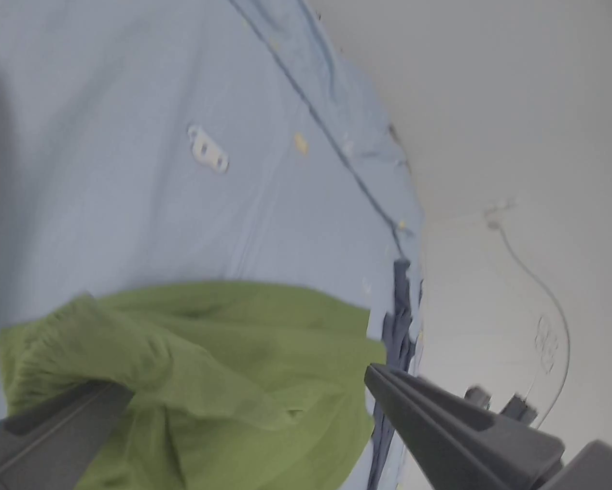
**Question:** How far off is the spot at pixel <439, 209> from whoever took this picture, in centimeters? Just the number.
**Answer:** 140.1

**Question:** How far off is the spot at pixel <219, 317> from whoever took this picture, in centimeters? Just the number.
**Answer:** 17.4

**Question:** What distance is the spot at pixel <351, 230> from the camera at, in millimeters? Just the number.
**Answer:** 485

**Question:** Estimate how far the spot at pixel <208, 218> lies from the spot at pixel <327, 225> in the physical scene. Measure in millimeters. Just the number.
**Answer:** 231

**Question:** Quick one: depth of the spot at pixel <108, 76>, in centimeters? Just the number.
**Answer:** 12.6

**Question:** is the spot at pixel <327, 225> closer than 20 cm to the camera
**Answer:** No

